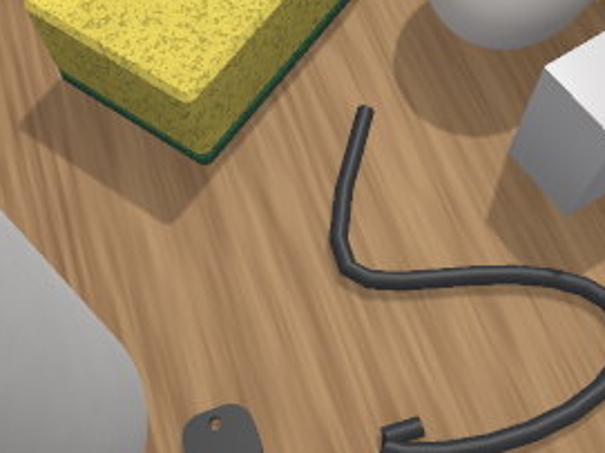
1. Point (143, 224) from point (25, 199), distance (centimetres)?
about 4 centimetres
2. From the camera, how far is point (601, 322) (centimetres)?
about 22 centimetres
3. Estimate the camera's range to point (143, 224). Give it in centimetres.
about 24 centimetres
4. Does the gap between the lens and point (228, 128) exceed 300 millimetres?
nope
